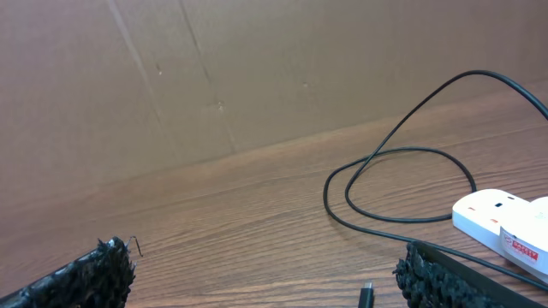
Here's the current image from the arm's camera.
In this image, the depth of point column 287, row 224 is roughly 39cm.
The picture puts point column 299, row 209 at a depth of 41cm.
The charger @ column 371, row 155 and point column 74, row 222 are 61cm apart.
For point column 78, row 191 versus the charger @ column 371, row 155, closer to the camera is the charger @ column 371, row 155.
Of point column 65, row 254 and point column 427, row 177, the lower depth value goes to point column 427, row 177.
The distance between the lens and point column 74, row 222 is 58cm.
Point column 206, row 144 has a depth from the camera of 66cm.
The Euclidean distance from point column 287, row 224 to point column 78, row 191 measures 64cm.
